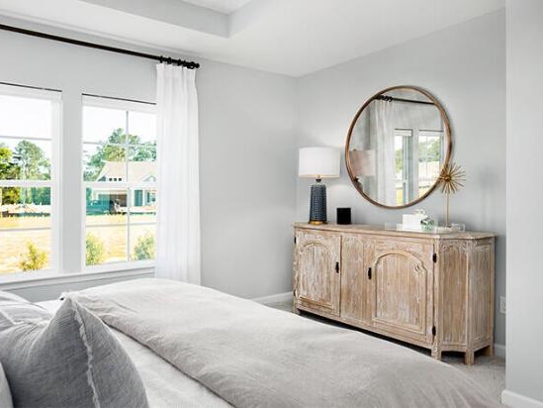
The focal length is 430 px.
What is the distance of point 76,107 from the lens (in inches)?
128

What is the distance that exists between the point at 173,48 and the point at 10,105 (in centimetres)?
136

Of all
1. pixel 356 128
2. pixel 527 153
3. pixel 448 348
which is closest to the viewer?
pixel 527 153

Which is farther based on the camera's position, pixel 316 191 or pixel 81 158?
pixel 316 191

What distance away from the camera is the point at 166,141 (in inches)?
141

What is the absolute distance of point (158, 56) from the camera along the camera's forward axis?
3608 millimetres

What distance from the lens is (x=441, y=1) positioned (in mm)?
2772

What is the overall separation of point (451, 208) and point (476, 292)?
2.20 feet

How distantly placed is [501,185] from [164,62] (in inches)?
109

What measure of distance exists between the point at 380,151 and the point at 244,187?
136 cm

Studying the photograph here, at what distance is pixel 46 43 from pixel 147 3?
2.64 ft

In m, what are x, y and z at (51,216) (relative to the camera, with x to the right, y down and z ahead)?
(-1.66, 0.09, 3.27)

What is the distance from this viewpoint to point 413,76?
3.45m

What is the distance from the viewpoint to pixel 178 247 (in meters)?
3.64

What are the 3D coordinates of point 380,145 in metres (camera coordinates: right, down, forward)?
(0.93, -0.50, 3.69)

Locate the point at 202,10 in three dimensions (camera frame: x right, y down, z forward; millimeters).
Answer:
(-532, -1485, 3307)

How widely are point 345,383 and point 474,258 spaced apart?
2.00 meters

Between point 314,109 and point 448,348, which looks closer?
point 448,348

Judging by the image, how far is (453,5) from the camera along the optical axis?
2.83 metres

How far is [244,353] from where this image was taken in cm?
131

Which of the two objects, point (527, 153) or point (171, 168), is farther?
point (171, 168)

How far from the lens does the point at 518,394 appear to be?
1.23m

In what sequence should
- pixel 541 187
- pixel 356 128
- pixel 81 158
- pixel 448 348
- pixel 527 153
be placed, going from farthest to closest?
pixel 356 128
pixel 81 158
pixel 448 348
pixel 527 153
pixel 541 187
